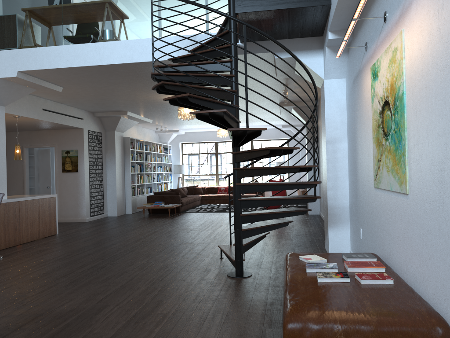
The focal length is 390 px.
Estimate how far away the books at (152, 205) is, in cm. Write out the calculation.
Edges: (144, 205), (159, 205)
Physical size ≈ 45.8 cm
Size in pixels = 159 − 144 = 15 px
Depth = focal length × physical size ÷ size in pixels = 390 × 45.8 ÷ 15 = 1190.8 cm
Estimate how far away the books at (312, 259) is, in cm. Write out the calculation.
Edges: (299, 259), (326, 259)
Physical size ≈ 23.2 cm
Size in pixels = 326 − 299 = 27 px
Depth = focal length × physical size ÷ size in pixels = 390 × 23.2 ÷ 27 = 335.1 cm
